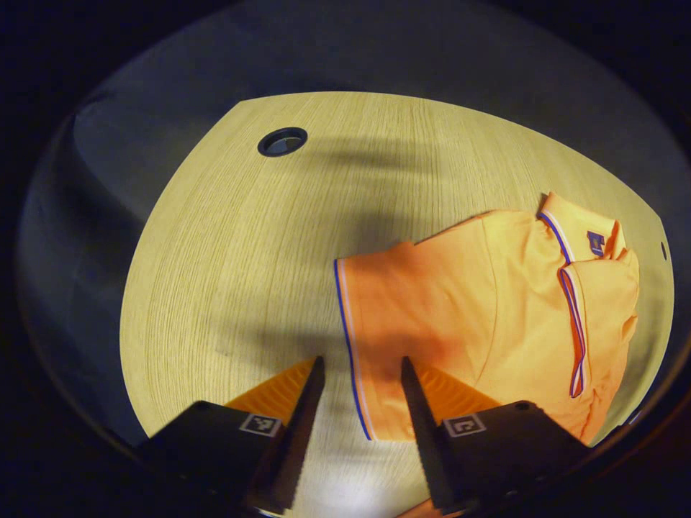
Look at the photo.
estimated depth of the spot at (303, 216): 192 millimetres.
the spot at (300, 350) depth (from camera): 155 millimetres.
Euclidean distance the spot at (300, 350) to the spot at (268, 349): 26 millimetres.
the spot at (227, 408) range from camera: 68 millimetres.
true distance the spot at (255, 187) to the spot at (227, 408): 212 millimetres.
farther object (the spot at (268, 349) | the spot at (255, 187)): The spot at (255, 187).
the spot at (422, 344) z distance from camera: 147 millimetres.
